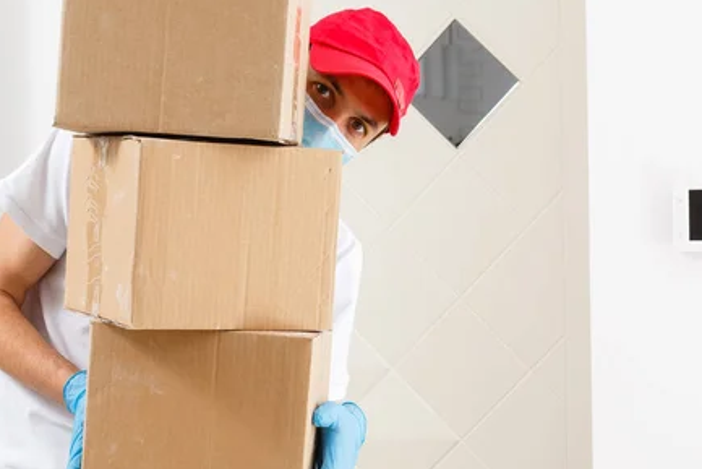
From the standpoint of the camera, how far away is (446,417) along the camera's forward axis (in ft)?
7.79

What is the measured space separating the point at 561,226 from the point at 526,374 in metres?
0.32

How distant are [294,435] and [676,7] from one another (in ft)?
4.26

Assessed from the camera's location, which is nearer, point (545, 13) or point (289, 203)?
point (289, 203)

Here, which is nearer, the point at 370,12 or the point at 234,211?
the point at 234,211

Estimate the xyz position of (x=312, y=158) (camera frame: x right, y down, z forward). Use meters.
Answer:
(-0.04, -0.08, 1.12)

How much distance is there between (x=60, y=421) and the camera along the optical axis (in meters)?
1.44

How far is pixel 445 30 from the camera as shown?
237 cm

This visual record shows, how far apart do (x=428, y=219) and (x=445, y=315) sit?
0.21 metres

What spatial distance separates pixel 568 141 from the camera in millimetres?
2286

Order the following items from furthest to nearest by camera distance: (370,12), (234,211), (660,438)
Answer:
(660,438), (370,12), (234,211)

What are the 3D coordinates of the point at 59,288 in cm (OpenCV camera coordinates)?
(-37, 7, 144)

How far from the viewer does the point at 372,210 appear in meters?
2.43

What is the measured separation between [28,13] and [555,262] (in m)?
1.17

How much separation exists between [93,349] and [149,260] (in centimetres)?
14

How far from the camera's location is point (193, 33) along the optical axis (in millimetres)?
1108

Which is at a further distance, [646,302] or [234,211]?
[646,302]

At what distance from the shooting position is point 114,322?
1.14m

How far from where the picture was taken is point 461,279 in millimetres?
2359

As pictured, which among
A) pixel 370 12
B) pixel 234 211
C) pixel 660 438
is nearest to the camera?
pixel 234 211

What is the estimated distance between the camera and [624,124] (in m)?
2.11

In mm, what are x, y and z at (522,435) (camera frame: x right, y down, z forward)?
(358, 419, 2325)

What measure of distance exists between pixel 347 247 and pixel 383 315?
2.88ft
